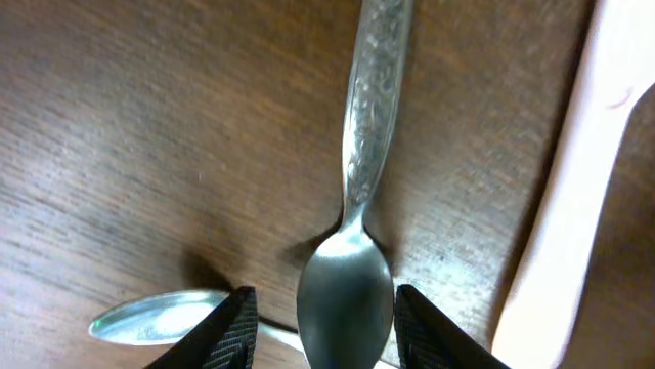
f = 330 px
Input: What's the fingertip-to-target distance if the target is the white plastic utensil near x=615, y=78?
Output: 8.8 cm
